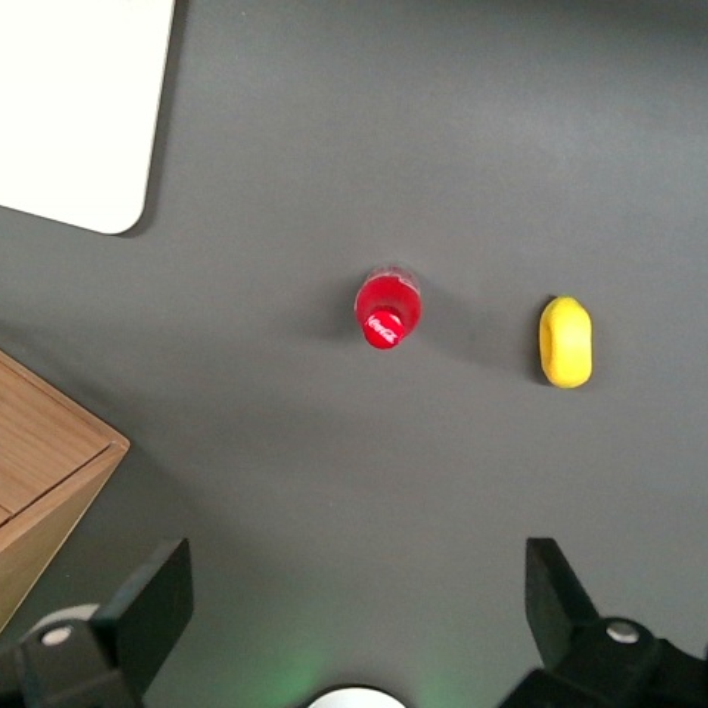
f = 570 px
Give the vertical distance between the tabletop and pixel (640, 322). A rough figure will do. 0 cm
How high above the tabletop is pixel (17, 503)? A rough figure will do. 16 cm
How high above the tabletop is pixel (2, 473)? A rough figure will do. 14 cm
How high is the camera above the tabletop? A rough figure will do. 54 cm
